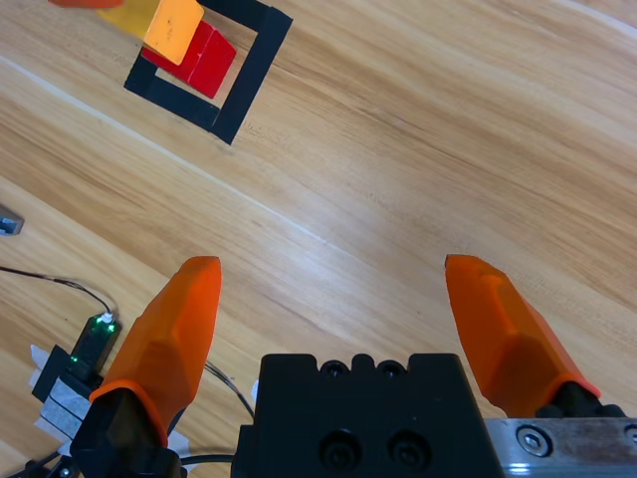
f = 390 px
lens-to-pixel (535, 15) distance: 0.257 m
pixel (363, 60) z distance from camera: 0.278 m
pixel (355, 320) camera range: 0.298 m
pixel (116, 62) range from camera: 0.309 m
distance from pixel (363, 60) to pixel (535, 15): 0.116 m
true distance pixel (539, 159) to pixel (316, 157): 0.156 m
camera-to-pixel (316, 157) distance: 0.291 m
